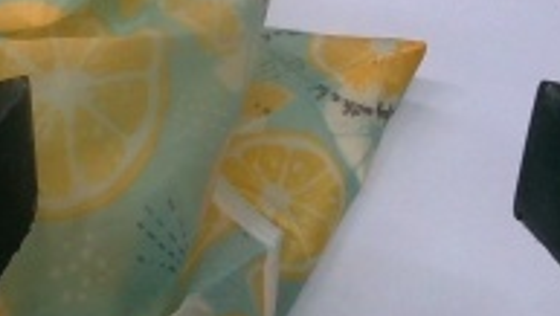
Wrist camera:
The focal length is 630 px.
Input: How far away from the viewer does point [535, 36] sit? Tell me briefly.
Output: Close to 29.9cm.
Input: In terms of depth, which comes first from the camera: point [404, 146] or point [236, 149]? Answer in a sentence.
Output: Point [236, 149] sits closer.
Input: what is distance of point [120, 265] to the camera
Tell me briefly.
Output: Looks like 12.7cm.
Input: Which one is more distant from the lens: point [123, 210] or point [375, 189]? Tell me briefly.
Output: Point [375, 189].
